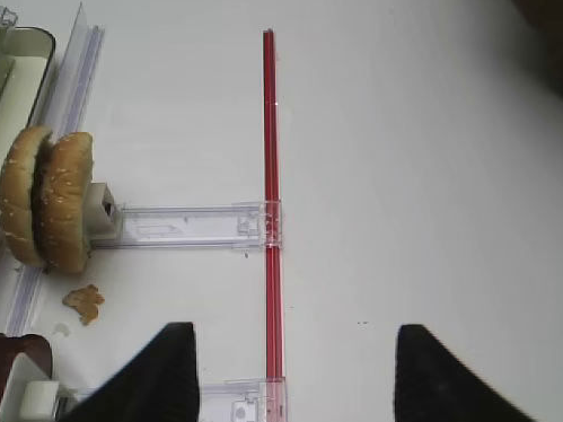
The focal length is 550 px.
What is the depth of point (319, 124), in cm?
46.8
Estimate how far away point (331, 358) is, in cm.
34.9
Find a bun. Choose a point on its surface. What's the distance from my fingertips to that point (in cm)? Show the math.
Where the fingertips would meet: pixel (296, 366), depth ≈ 11.9 cm
Bun: pixel (19, 179), depth ≈ 31.2 cm
Ahead = object depth - fingertip depth = 31.2 - 11.9 = 19.3 cm
Right of the fingertips ≈ -15.6 cm
Down from the fingertips ≈ -5.2 cm
Total distance = √(ahead² + right² + down²) = √(19.3² + (-15.6)² + (-5.2)²) = 25.4 cm
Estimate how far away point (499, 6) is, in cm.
57.6
